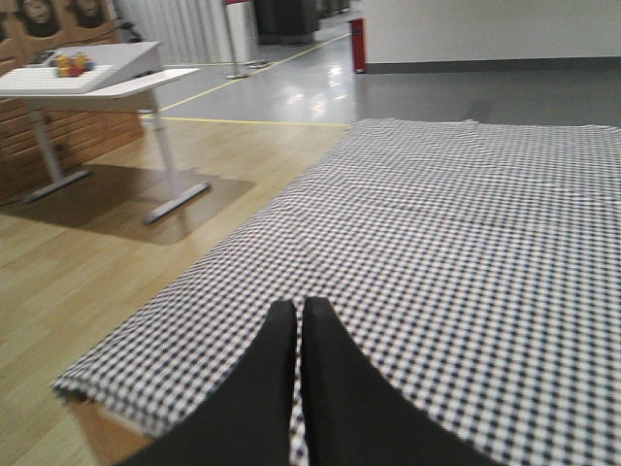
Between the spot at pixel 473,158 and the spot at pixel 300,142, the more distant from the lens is the spot at pixel 300,142.
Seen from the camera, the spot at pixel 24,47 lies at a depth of 10.0 ft.
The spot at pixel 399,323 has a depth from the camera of 2.5 ft.
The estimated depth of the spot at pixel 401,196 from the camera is 4.0 ft.
